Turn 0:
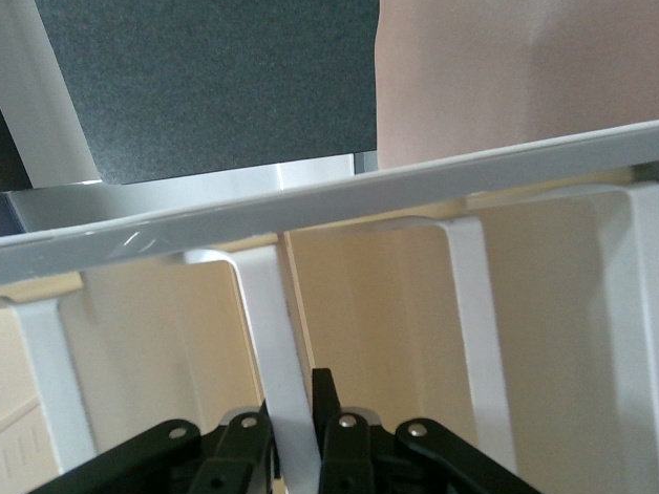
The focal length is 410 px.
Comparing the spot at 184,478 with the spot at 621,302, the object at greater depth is the spot at 621,302.
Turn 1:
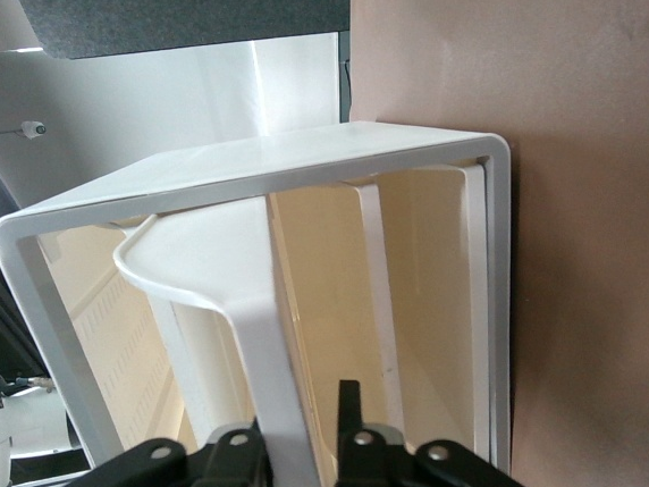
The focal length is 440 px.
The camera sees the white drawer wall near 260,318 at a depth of 5in.
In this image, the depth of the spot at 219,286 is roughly 5in.
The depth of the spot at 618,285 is 8in.
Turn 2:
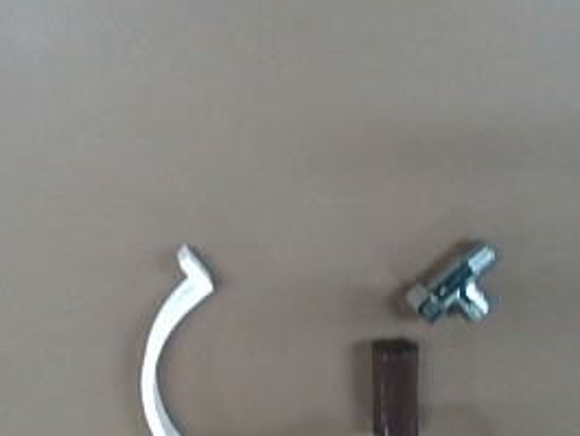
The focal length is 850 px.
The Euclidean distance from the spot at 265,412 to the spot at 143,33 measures 10in.
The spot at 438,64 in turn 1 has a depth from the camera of 14in.
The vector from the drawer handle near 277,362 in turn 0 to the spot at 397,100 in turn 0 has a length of 16in.
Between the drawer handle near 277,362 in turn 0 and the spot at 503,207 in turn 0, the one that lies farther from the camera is the spot at 503,207 in turn 0.
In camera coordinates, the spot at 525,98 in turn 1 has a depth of 10in.
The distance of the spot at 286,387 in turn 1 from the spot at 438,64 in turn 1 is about 13in.
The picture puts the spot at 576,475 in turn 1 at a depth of 10in.
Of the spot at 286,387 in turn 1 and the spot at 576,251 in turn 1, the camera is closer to the spot at 286,387 in turn 1.
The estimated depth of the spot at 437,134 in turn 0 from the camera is 15in.
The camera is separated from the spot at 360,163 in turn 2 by 21in.
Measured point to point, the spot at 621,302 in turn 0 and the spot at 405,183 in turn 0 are 4in apart.
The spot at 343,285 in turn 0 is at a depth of 8in.
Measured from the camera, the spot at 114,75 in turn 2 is 20in away.
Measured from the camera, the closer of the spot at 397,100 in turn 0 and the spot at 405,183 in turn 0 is the spot at 405,183 in turn 0.
